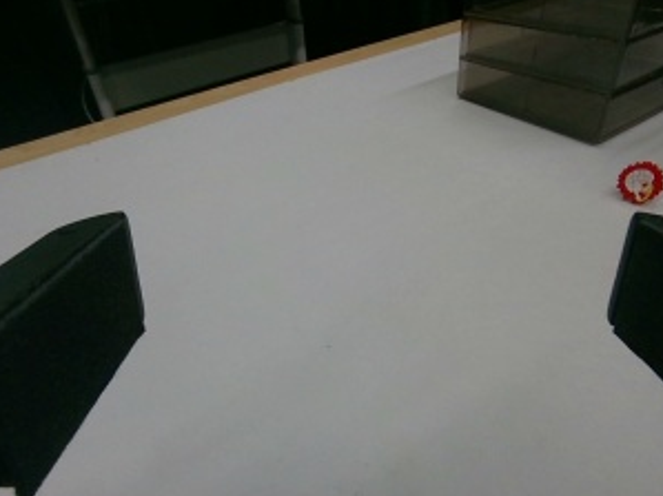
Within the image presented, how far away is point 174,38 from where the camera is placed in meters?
1.54

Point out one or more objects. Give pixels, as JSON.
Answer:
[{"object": "ring", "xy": [639, 182]}]

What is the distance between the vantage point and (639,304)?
0.270 feet

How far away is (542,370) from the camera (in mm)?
194

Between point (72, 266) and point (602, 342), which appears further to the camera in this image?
point (602, 342)

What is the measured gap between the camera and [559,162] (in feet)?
1.11

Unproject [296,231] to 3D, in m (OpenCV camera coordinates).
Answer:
(-0.021, -0.010, 0.293)

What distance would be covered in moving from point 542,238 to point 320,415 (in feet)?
0.54

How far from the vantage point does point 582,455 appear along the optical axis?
0.536 ft

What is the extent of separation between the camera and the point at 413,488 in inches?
6.28

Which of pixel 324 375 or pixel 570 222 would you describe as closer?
pixel 324 375

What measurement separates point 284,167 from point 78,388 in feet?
1.00

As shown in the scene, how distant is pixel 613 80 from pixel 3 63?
1.56m

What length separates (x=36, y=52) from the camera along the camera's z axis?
1.38 metres

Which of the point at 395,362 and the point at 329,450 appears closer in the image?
the point at 329,450

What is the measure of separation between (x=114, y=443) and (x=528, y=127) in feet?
1.20

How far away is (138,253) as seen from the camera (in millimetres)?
288

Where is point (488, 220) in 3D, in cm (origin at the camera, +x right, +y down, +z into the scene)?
(9.5, -1.7, 28.7)
